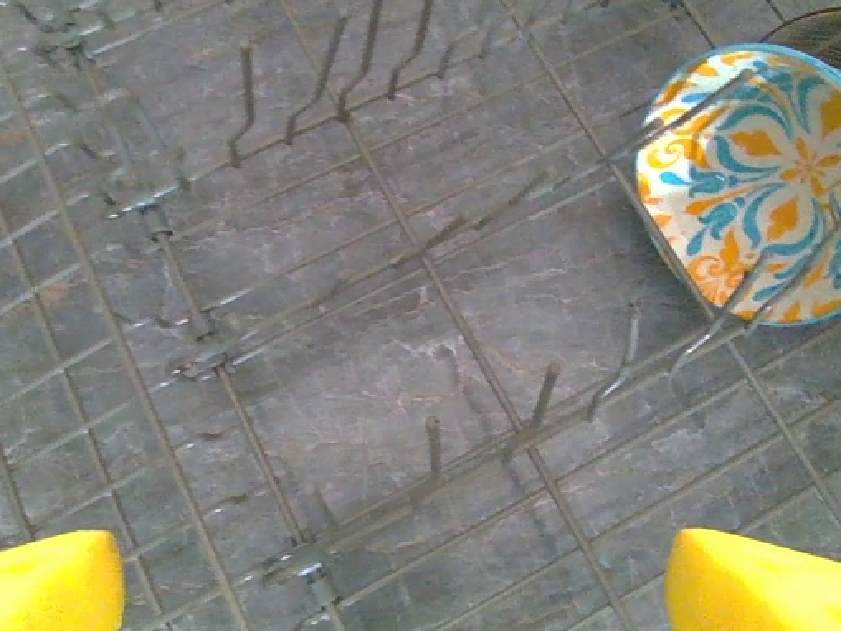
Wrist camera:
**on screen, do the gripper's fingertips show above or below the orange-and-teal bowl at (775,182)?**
In the picture, the gripper's fingertips are below the orange-and-teal bowl at (775,182).

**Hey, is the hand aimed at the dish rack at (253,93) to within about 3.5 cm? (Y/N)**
N.

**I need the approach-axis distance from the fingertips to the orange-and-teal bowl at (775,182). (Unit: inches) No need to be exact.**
The axial distance from the jaws to the orange-and-teal bowl at (775,182) is 9 in.

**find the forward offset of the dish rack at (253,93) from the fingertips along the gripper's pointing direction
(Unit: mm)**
In the pointing direction, the distance still to close between the jaws and the dish rack at (253,93) is 325 mm.

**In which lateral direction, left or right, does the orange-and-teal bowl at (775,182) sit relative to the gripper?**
The lateral correction needed for the orange-and-teal bowl at (775,182) is to the right.

